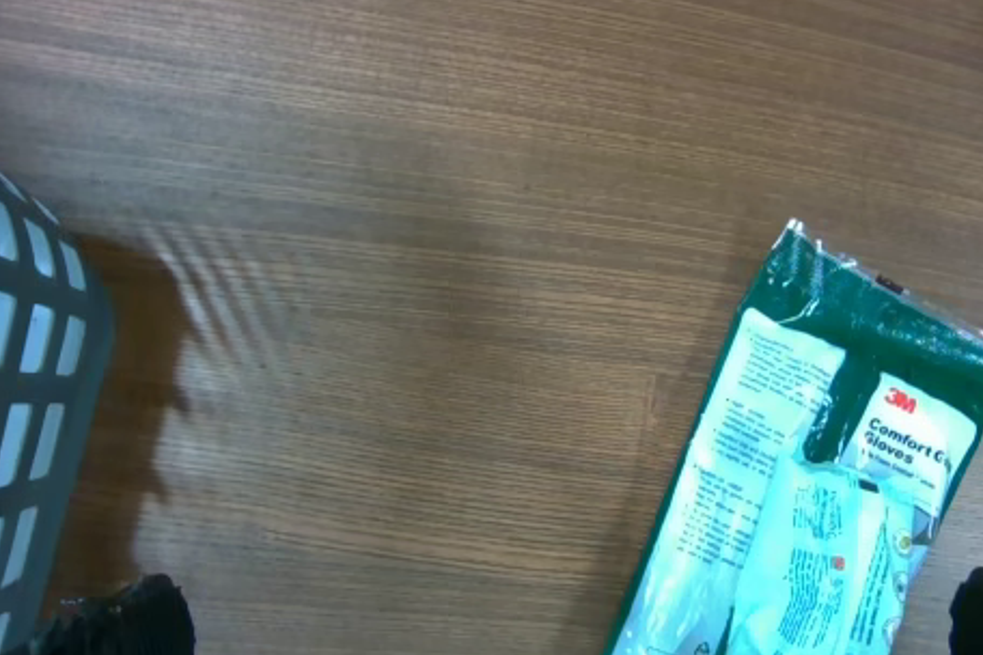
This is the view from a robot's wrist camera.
How far must the arm move sideways so the gripper is aligned with the package at (848,367)? Tell me briefly. 122mm right to line up with the package at (848,367).
What advance is still needed to bring the fingertips level with the package at (848,367)? Tell me briefly. Close to 222mm.
